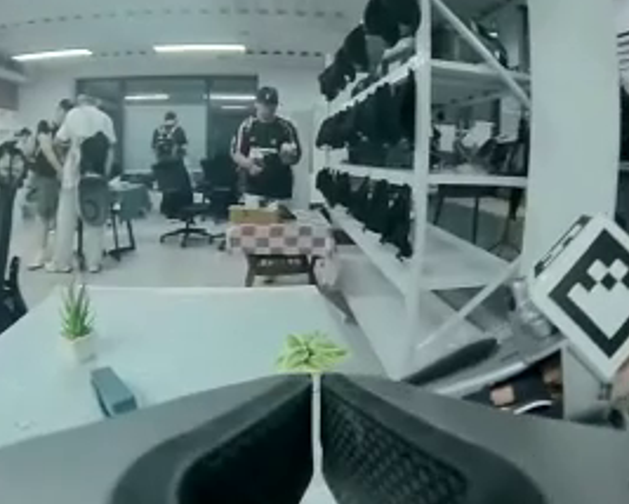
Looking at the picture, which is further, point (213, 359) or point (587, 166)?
point (587, 166)

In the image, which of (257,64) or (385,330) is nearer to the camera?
(385,330)

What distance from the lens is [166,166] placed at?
12.644ft

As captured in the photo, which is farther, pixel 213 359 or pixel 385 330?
pixel 385 330

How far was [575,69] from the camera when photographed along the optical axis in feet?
3.209

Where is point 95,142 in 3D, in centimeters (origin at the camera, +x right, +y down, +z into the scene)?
(-186.9, -88.3, 262.2)

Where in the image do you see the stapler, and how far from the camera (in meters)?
(111, 389), 0.392 meters

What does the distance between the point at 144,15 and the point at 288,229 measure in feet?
11.896

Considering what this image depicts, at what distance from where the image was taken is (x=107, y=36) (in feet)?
11.602

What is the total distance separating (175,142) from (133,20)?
1.726m

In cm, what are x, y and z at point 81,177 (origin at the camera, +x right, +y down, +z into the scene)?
(-200.2, -58.4, 266.4)

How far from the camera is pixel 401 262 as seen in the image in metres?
1.563

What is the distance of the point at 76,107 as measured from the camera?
2528 mm

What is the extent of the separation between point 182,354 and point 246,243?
1.635 meters

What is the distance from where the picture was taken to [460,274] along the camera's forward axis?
1.434m

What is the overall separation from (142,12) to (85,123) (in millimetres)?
2033

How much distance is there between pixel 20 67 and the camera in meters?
3.554

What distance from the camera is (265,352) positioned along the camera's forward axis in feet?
1.965
